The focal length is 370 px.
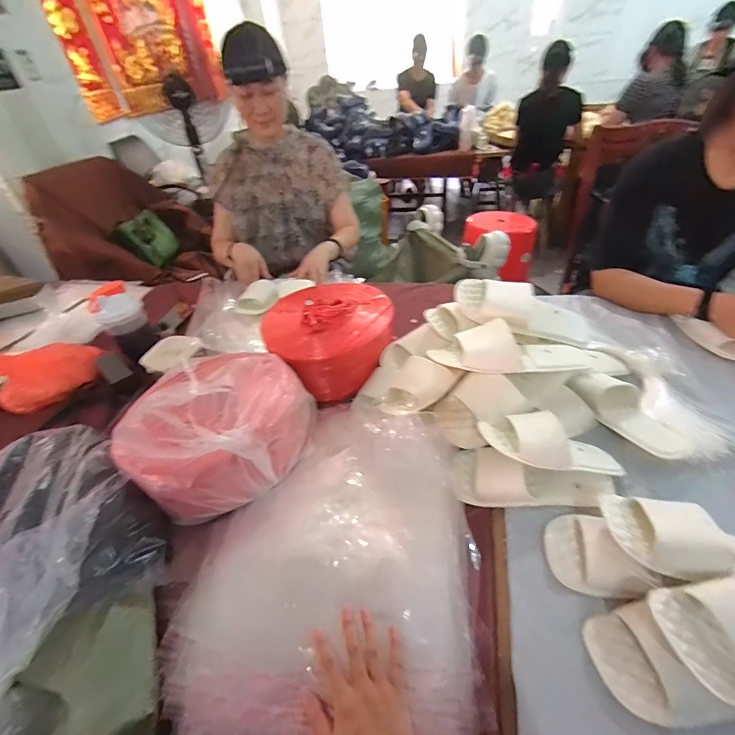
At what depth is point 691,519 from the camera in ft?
1.397

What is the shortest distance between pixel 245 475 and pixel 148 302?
2.722 ft

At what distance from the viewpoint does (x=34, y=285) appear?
3.772 feet

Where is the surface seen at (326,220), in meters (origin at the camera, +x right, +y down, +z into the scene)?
(-0.131, -0.477, 1.198)

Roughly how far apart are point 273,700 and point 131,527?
0.940 ft

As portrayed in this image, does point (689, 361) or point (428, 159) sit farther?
point (428, 159)

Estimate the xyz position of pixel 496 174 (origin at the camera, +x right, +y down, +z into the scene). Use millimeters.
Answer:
(860, -1286, 2467)

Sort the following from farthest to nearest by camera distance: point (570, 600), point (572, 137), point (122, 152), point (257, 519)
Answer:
point (122, 152) → point (572, 137) → point (257, 519) → point (570, 600)

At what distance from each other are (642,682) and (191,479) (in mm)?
566

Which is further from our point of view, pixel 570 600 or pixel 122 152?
pixel 122 152

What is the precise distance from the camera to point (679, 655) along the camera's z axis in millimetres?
344

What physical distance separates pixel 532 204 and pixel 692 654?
2338 millimetres

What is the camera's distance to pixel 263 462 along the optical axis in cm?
52.7

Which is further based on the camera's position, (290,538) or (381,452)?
(381,452)

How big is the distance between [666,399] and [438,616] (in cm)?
53.4

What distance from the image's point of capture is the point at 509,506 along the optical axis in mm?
552

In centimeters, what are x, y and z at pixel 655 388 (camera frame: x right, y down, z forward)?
(51.4, 3.7, 66.0)

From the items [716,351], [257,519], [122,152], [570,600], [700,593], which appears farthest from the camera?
[122,152]

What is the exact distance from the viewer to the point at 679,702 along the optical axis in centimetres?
36.9

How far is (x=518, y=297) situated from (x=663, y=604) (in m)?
0.469

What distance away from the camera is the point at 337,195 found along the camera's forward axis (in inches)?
45.76

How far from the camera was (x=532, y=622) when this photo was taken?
0.453 metres

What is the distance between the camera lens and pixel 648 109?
1.750m
